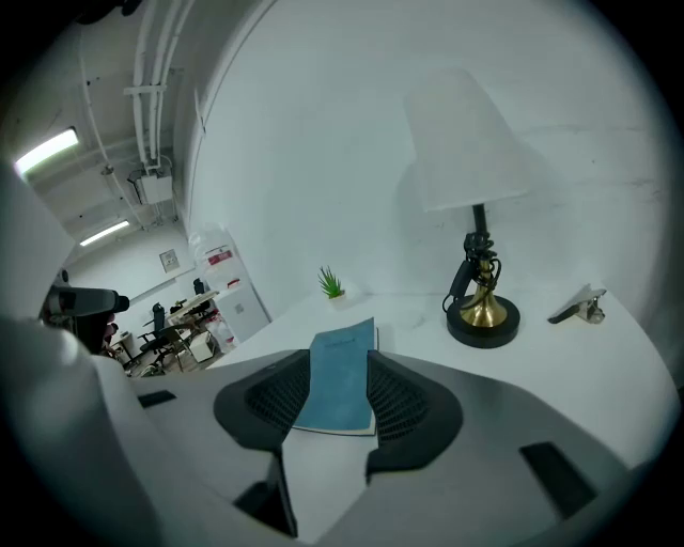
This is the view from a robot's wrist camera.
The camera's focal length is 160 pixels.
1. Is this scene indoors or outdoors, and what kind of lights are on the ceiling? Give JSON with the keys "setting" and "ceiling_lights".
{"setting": "indoors", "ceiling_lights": "long strip lights"}
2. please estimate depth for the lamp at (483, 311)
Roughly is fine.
0.21 meters.
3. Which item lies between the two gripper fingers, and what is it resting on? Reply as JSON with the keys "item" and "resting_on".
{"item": "notebook", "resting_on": "table"}
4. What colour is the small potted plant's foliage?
Green
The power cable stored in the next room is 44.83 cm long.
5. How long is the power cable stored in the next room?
44.83 cm
